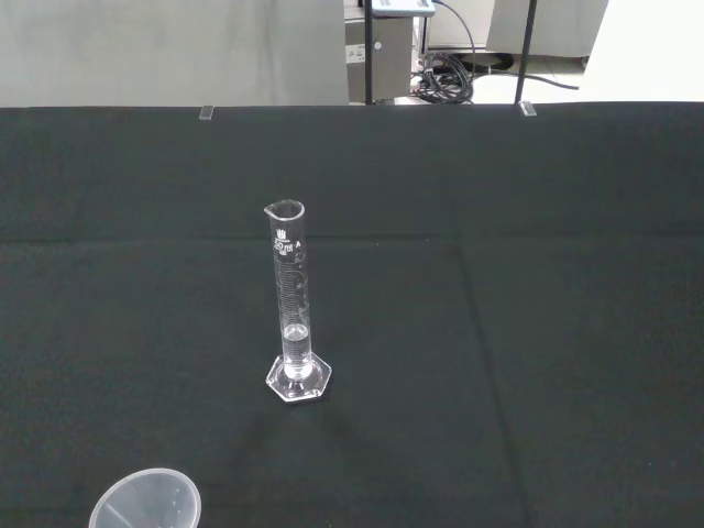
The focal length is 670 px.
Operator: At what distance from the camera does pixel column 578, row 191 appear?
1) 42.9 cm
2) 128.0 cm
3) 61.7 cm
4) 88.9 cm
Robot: 4
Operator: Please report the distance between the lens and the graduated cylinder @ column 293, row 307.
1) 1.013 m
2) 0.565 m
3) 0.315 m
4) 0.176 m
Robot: 2
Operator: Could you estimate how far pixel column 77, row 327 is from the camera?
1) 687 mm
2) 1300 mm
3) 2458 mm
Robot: 1
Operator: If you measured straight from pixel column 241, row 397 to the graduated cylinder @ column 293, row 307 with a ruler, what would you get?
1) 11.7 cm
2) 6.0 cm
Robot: 1
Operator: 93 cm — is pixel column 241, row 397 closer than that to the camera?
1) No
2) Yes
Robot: 2
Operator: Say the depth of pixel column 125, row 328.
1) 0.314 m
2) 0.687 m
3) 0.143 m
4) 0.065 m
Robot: 2
